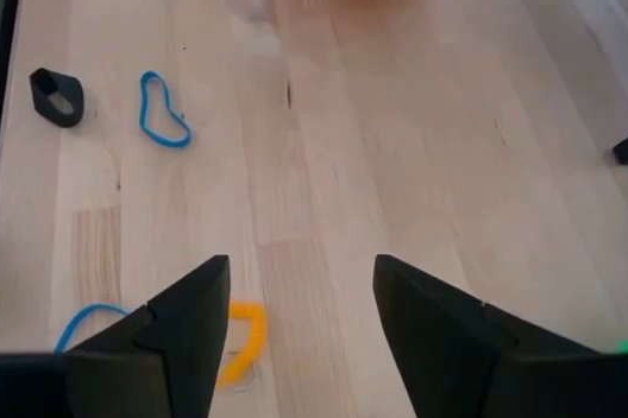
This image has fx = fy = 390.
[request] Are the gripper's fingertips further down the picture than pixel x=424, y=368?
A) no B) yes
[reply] A)
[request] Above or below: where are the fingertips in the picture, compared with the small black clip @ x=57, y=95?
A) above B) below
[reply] B)
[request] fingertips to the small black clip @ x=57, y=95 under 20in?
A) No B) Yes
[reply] B)
